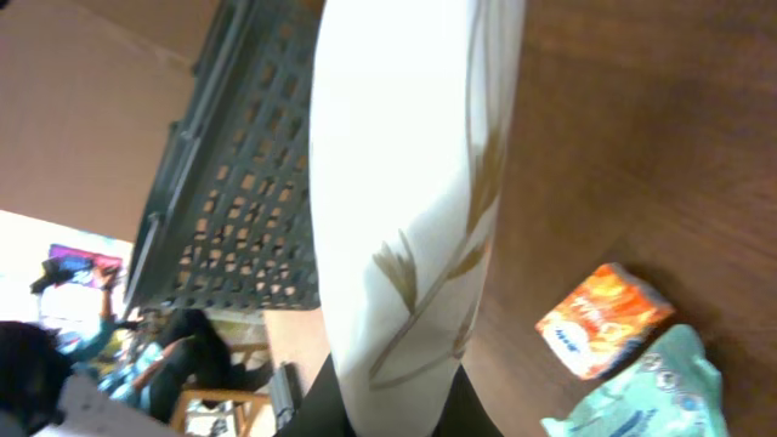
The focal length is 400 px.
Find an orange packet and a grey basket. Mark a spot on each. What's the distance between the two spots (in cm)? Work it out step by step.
Orange packet: pixel (595, 328), depth ≈ 27.9 cm
Grey basket: pixel (222, 255), depth ≈ 45.4 cm
Gap in the image plane ≈ 33.9 cm
Depth gap = 45.4 - 27.9 = 17.5 cm
Total distance = sqrt(gap in the image plane^2 + depth gap^2) = sqrt(33.9^2 + 17.5^2) = 38.2 cm
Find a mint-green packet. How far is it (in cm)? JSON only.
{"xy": [659, 401], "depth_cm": 22.3}
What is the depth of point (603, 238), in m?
0.320
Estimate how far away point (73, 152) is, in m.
0.787
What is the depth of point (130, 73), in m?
0.777
